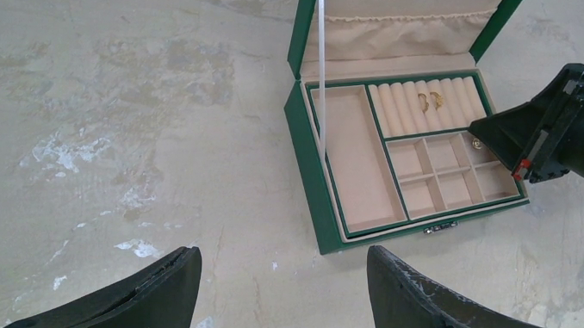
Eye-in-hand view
The left-right offset of the box located at <406, 177> with respect to the end effector is 11.8cm to the right.
Along where the gripper points, the separation between its tips and the box located at <406, 177> is 19.1cm.
